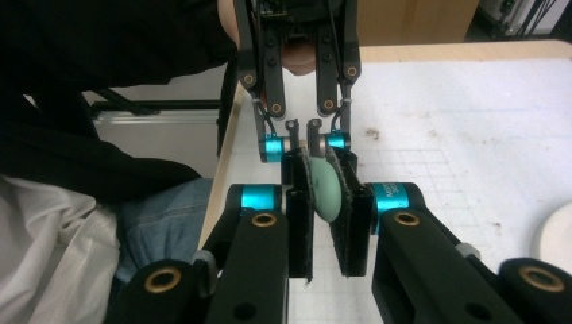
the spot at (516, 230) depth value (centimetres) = 25.7
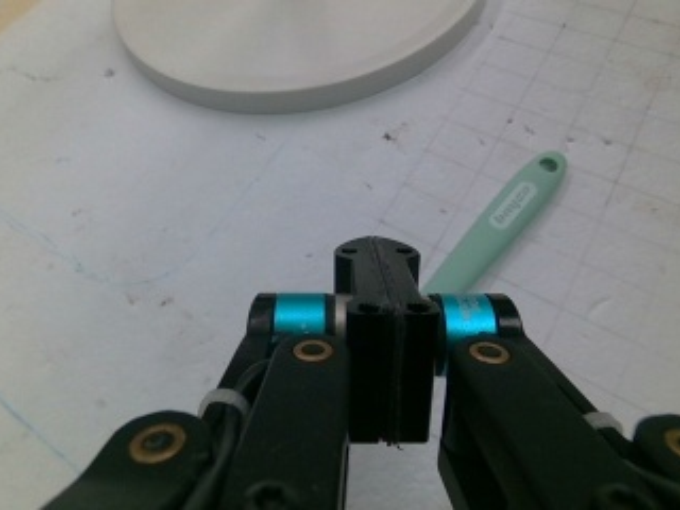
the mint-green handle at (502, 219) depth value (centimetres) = 16.7
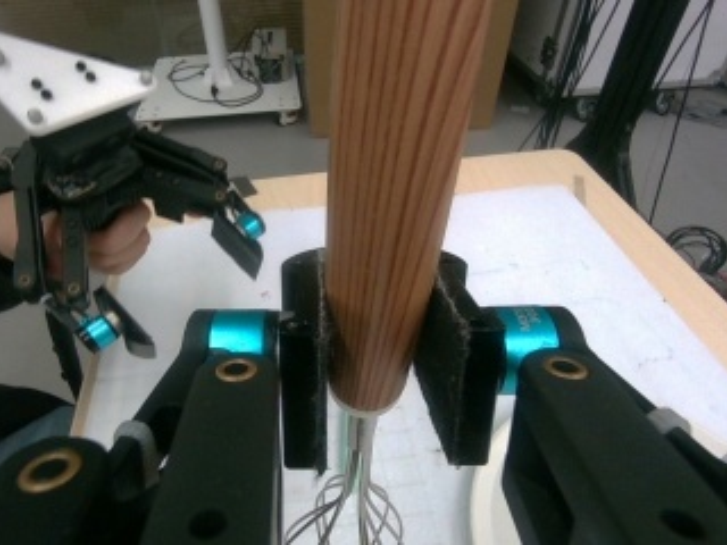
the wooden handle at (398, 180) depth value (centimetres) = 7.0
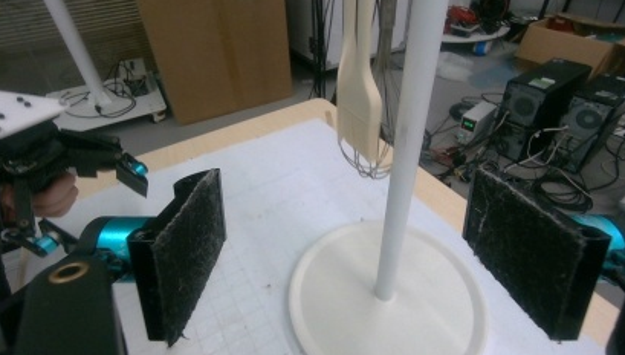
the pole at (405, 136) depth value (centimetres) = 22.1
